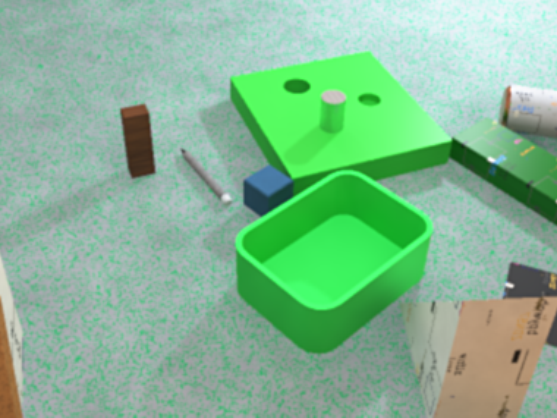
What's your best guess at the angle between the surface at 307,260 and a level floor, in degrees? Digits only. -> 0
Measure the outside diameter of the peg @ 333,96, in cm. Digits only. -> 2.6
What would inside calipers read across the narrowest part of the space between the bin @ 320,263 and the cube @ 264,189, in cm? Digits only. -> 3.5
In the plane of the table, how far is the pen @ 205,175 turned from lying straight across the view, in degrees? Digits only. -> 57
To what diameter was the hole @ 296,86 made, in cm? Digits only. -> 3.3
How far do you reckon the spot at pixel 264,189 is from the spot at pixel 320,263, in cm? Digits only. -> 9.0
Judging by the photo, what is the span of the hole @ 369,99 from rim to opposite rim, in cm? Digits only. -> 2.7
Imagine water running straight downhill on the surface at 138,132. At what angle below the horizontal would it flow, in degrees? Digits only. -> 90
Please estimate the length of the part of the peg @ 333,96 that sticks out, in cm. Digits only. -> 3.9
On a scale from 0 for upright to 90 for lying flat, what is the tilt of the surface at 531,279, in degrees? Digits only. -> 90
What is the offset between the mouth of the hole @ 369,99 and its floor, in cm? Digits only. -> 1.0
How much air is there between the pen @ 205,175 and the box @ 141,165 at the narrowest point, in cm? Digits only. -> 3.3
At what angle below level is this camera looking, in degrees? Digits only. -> 42
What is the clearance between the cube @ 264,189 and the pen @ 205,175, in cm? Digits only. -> 1.1
